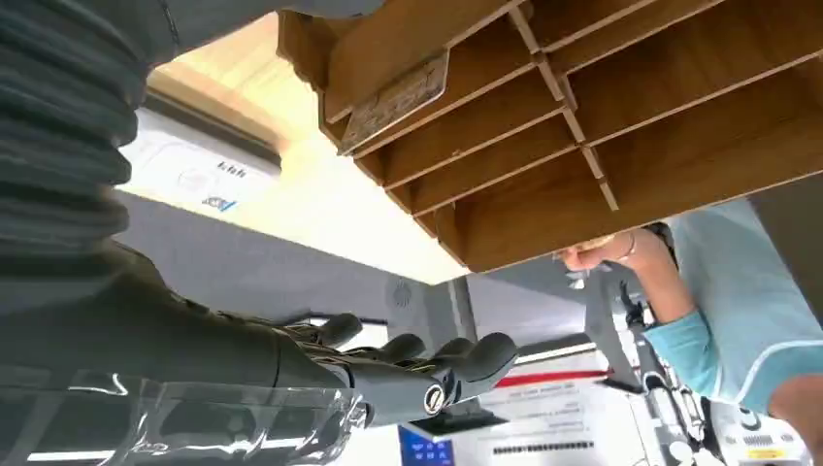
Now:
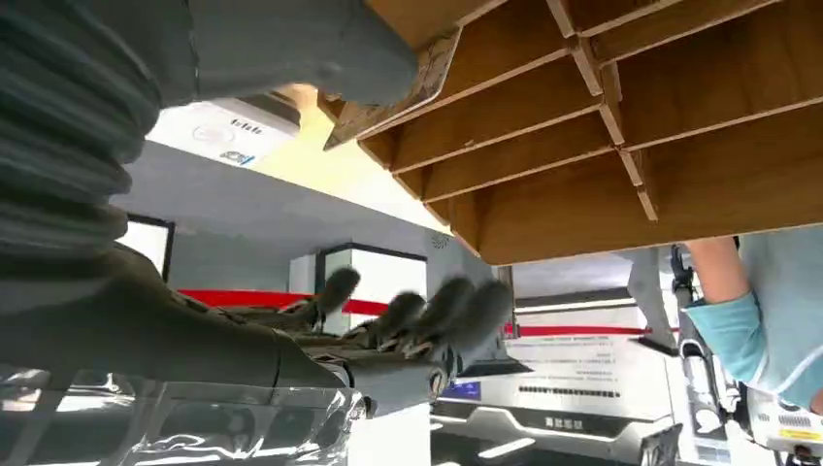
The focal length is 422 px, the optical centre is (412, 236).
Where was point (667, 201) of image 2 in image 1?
[624, 193]
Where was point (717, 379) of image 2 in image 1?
[682, 411]
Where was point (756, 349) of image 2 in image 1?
[711, 363]
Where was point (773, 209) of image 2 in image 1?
[707, 187]
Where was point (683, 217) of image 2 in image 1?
[639, 205]
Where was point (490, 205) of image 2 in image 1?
[471, 218]
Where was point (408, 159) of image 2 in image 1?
[399, 174]
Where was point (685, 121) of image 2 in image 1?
[630, 118]
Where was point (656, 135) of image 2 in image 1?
[609, 131]
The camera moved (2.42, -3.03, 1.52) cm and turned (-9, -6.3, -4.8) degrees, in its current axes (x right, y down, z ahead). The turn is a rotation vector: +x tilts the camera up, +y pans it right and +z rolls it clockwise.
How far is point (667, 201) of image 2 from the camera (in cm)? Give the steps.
In image 1: (624, 193)
Lens distortion: small
Corrected for the turn = (624, 193) rotated by (9, 6.3, 4.8) degrees = (699, 141)
Parallax in y = 141 - 201 = -60 px
Pixels from centre = 141 - 236 = -95 px
Depth = (focal length · move down - pixels from centre · move ahead) / parallax = (422 · (-3.03) - (-95) · 1.52) / (-60) = (-1278.66 - (-144.4)) / (-60) = -1134.26 / (-60) = 18.9 cm
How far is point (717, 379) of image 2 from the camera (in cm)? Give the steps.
In image 1: (682, 411)
Lens distortion: small
Corrected for the turn = (682, 411) rotated by (9, 6.3, 4.8) degrees = (721, 372)
Parallax in y = 372 - 379 = -7 px, too small to triangulate
Depth by eye ≈ 169.6 cm
